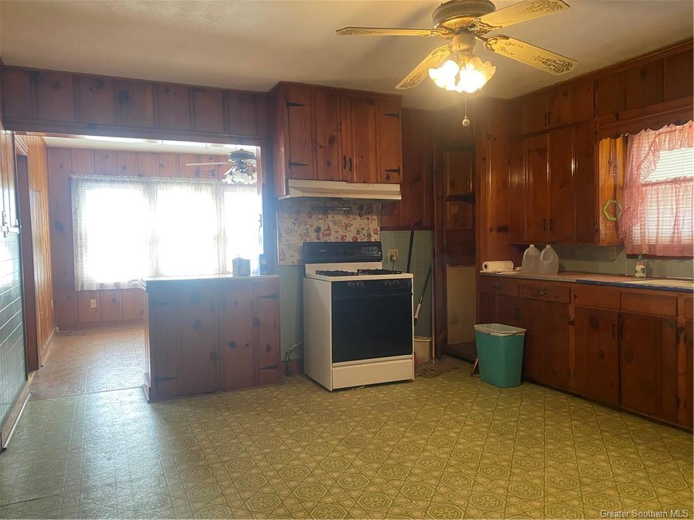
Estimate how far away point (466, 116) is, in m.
2.552
